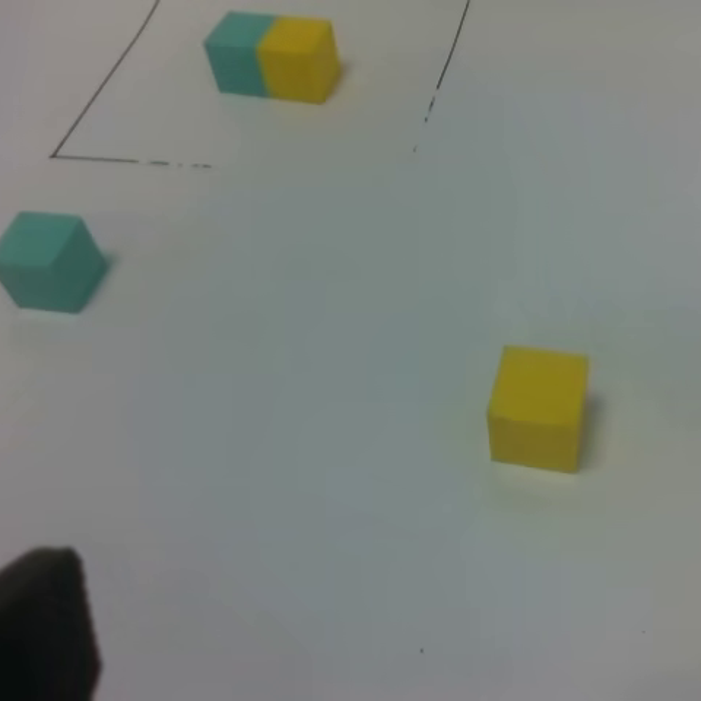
> Relative to the gripper, is the loose teal cube located at column 47, row 262 on the left?
yes
> lateral offset of the loose yellow cube located at column 536, row 408 from the gripper fingers?
5.5 cm to the right
> In the direction the gripper is pointing, how far off is the loose yellow cube located at column 536, row 408?
approx. 24.5 cm
> Looking down the gripper's axis, how far ahead of the tips is the loose teal cube located at column 47, row 262?
approx. 36.0 cm
